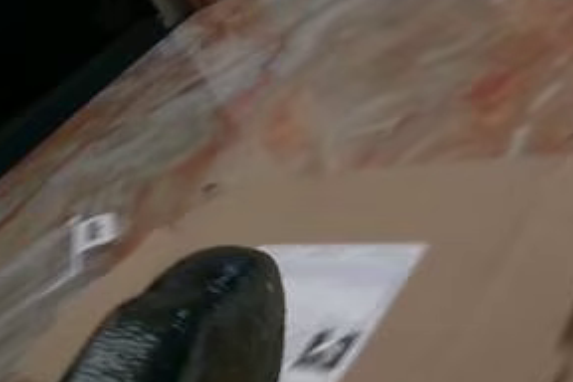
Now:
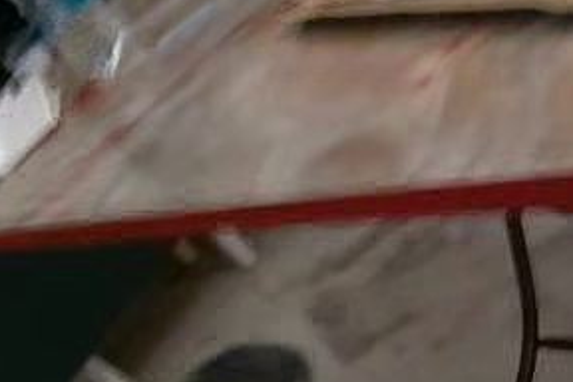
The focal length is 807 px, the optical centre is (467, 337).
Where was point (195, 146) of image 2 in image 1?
out of view
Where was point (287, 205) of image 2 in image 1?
out of view
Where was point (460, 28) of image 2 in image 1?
out of view
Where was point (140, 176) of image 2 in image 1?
out of view
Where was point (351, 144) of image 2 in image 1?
out of view
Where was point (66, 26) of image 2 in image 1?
out of view
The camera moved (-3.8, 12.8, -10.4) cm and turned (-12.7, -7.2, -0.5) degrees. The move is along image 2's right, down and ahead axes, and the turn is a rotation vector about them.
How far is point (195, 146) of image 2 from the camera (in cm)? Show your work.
In image 1: out of view, so can't triangulate
Depth by eye: about 38.9 cm
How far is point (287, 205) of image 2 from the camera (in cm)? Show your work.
In image 1: out of view, so can't triangulate
Depth by eye: about 32.1 cm
